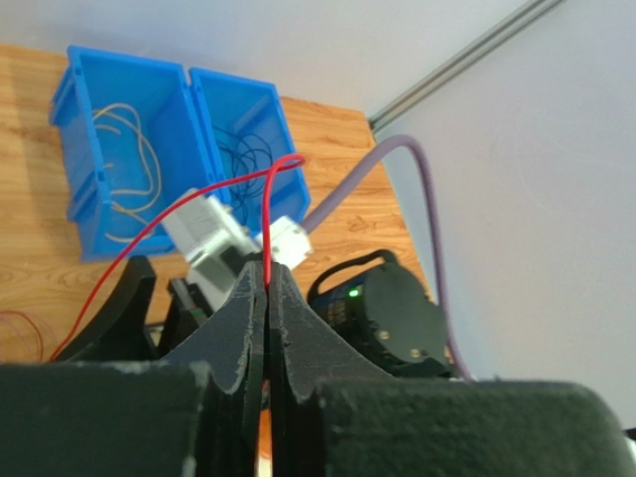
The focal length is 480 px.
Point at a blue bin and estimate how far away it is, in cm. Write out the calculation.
Pixel: (109, 78)
Opposite edges: (63, 156), (203, 131)
Size in pixels = √((203 - 63)² + (156 - 131)²) = 142 px
True size ≈ 17.7 cm
Depth = focal length × true size / size in pixels = 480 × 17.7 / 142 = 59.8 cm
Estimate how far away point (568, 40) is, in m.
0.843
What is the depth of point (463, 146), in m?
0.990
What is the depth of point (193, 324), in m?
0.249
